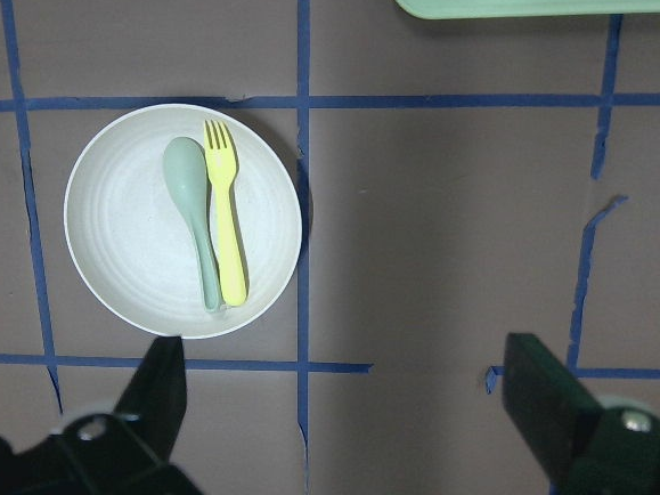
Say how far the tool tip is from the fork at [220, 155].
[1] 32 in
[2] 54 in
[3] 12 in
[4] 20 in
Answer:
3
Say how far the tool tip is from the plate at [127, 233].
[1] 14 in
[2] 8 in
Answer:
1
